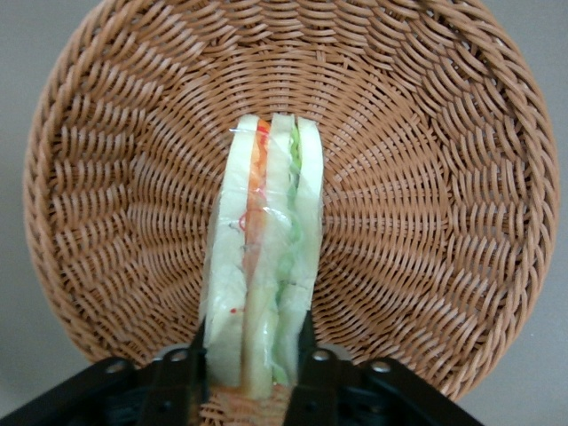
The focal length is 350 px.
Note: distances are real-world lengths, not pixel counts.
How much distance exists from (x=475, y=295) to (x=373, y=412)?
13.4 centimetres

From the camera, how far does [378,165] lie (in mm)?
226

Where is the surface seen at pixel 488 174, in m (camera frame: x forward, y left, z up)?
(0.199, -0.117, 0.025)

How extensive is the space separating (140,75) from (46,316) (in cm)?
20.6

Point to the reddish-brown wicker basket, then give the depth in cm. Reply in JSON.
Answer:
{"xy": [426, 177], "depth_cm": 22.1}

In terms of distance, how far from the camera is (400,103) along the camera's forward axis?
216 mm

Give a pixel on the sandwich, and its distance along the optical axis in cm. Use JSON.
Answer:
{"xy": [266, 248], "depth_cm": 14.3}

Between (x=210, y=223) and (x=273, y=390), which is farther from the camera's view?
(x=210, y=223)

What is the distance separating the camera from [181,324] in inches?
9.58

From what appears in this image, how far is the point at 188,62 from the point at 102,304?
163 mm

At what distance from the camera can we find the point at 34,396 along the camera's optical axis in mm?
287

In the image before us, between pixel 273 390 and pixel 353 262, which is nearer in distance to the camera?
pixel 273 390

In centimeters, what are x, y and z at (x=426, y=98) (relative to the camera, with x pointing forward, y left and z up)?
(20.7, -8.5, 7.2)

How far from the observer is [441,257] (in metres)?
0.227

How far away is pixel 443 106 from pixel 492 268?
9.9 cm

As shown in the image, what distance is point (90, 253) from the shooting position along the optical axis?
21.9cm

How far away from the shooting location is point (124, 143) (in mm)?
223

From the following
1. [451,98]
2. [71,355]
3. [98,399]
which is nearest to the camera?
[98,399]

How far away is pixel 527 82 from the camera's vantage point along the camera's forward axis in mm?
170
